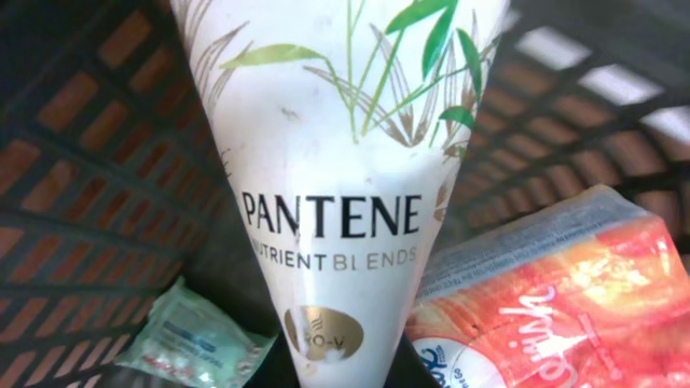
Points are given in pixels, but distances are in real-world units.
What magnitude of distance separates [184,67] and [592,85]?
210 millimetres

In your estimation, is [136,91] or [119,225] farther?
[119,225]

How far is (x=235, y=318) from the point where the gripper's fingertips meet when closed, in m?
0.257

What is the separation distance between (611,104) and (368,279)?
0.558ft

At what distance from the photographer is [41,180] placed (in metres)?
0.154

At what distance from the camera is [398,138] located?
0.062 meters

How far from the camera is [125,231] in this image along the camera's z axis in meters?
0.223

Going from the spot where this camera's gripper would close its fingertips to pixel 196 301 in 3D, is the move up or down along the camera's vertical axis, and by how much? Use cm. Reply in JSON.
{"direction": "down", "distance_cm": 5.7}

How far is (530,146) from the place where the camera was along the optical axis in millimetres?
222

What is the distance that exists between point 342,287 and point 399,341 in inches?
0.73

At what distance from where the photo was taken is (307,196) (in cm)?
6.2

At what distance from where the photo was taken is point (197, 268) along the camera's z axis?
1.065ft

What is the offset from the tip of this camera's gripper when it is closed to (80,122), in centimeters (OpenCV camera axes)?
(-11.8, -6.6, 6.0)

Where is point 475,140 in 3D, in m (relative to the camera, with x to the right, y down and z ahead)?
(0.093, -0.039, 0.251)

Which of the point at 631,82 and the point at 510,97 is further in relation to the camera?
the point at 510,97

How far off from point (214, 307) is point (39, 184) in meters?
0.178

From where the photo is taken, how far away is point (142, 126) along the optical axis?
189 millimetres

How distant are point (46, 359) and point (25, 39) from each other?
0.202 m

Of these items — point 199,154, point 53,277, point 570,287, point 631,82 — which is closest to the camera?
point 570,287

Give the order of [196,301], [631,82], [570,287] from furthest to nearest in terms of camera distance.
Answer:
[196,301] > [631,82] > [570,287]

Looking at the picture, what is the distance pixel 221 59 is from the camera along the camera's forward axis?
0.197 feet

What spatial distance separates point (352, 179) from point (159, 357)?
11.45 inches

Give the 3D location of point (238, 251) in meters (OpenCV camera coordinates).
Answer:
(-0.102, 0.054, 0.332)

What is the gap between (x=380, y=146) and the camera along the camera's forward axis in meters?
0.061

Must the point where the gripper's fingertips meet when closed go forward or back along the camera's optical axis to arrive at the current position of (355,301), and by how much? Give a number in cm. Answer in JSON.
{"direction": "back", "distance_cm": 2.8}

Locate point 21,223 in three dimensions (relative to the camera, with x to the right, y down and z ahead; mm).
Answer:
(-147, 13, 156)

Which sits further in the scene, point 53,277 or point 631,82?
point 53,277
